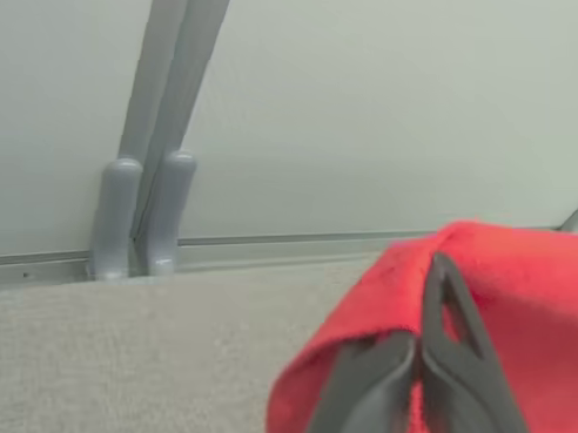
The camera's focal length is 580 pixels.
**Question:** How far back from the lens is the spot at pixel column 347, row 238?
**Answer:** 98.1 centimetres

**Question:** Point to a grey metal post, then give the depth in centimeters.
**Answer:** column 183, row 69, 63.9 centimetres

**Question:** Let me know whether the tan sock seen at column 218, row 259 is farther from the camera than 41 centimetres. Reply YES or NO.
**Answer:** Can't see any tan sock

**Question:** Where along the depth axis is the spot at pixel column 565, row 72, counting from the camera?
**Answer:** 84.1 centimetres

